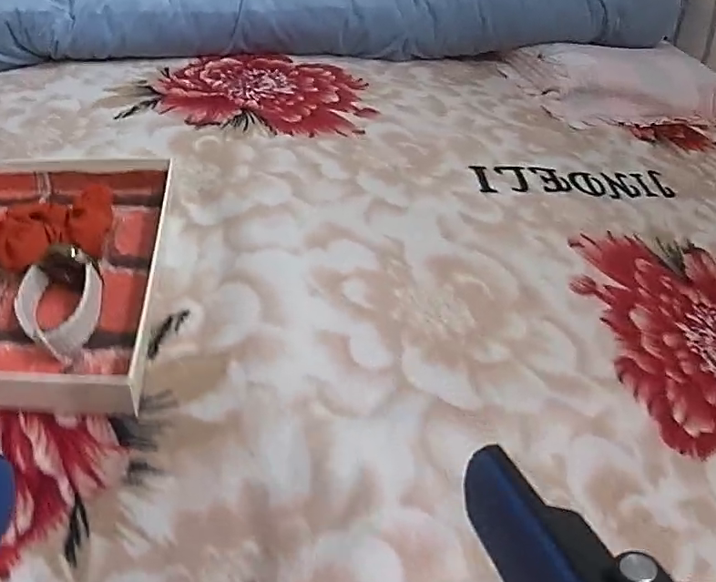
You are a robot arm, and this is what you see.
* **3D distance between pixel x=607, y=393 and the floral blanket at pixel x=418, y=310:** 0.146 m
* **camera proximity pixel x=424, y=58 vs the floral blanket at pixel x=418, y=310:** the floral blanket at pixel x=418, y=310
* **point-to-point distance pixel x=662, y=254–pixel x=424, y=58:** 0.477 m
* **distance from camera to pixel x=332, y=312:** 0.375 m
